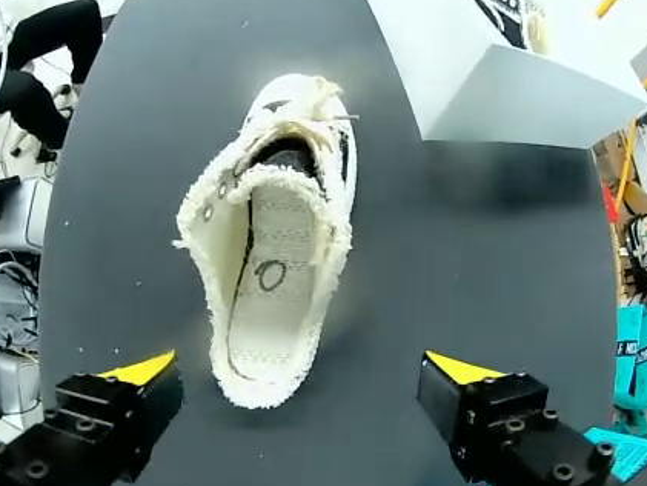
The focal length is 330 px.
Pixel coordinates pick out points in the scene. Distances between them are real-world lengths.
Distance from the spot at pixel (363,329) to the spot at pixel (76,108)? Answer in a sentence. The real-world distance between the spot at pixel (76,108) and the spot at pixel (363,329) is approximately 39.9cm.
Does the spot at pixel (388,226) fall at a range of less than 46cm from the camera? yes
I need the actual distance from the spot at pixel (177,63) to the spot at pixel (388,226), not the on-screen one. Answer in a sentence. The real-world distance between the spot at pixel (177,63) and the spot at pixel (388,226) is approximately 28.8cm.
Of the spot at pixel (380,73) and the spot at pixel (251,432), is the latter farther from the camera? no
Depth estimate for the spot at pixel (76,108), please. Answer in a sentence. The distance between the lens and the spot at pixel (76,108) is 27.6cm.
